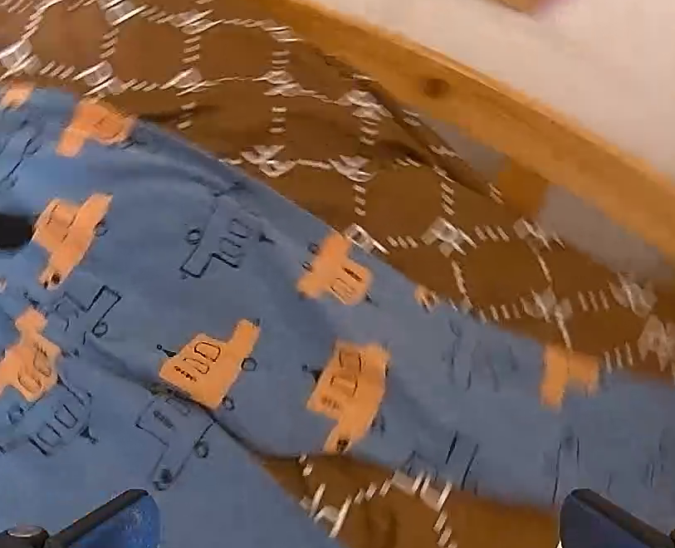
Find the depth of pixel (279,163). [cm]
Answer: Estimated at 48.4 cm.
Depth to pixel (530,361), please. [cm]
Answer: Close to 42.3 cm.
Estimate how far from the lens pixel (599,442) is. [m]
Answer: Estimated at 0.362 m.
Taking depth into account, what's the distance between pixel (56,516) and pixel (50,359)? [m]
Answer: Close to 0.104 m.
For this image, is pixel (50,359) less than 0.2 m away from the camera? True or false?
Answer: false
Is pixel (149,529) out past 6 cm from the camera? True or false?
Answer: true
